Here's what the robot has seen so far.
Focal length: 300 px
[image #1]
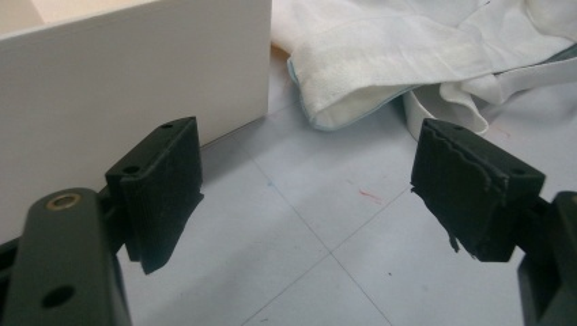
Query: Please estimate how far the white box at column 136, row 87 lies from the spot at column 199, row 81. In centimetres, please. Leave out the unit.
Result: 2.9
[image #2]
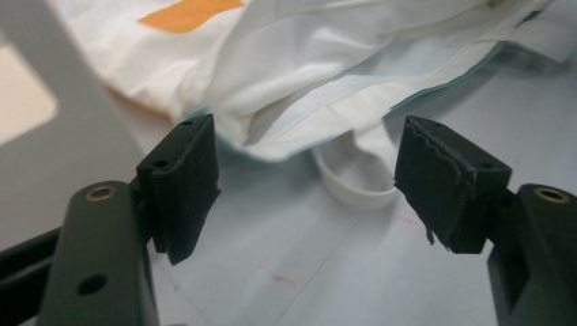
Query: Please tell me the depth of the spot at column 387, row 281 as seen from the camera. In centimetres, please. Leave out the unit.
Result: 15.6
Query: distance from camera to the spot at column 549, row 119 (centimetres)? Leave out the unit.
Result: 22.7
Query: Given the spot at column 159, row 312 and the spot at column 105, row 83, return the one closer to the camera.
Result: spot at column 159, row 312
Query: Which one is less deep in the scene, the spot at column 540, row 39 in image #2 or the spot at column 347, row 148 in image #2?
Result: spot at column 347, row 148 in image #2
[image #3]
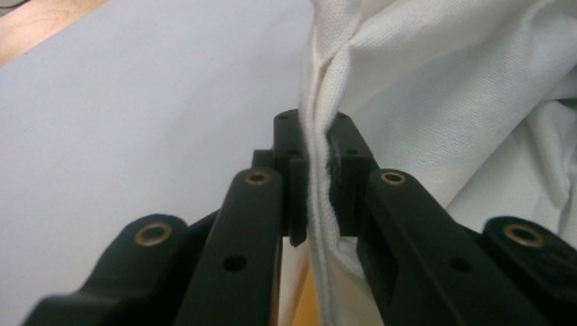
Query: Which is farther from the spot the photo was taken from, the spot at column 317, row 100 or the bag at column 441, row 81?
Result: bag at column 441, row 81
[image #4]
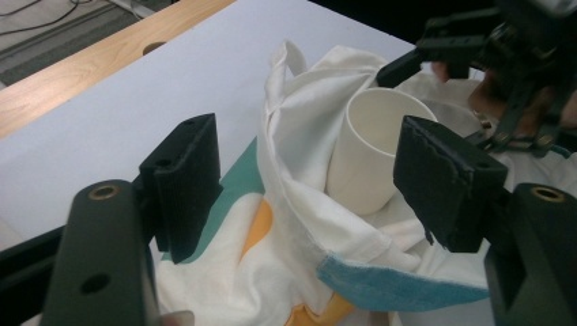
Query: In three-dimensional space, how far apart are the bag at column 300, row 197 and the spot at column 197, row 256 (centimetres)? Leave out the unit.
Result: 10.1
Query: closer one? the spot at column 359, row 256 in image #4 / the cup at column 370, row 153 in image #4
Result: spot at column 359, row 256 in image #4
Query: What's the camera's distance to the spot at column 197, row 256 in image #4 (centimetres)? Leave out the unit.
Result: 22.7
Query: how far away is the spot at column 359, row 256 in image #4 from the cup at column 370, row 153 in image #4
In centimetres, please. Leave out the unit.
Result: 7.4
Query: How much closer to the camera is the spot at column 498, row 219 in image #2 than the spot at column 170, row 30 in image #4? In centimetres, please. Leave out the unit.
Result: 39.4
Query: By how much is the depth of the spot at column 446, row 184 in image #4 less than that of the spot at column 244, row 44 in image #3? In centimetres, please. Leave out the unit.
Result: 14.5
